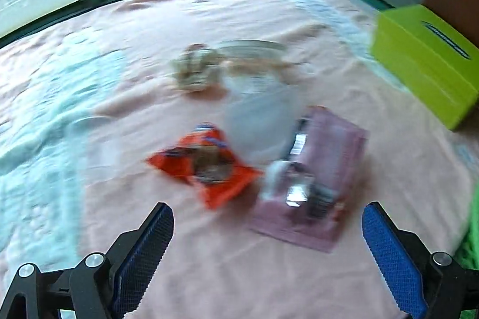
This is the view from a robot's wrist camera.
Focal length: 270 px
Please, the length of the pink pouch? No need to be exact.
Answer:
It comes to about 126 mm.
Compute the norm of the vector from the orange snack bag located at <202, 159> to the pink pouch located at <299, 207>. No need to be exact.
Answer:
Roughly 95 mm.
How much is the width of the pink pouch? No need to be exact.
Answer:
The pink pouch: about 73 mm.
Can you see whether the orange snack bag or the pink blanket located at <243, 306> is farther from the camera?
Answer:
My answer is the orange snack bag.
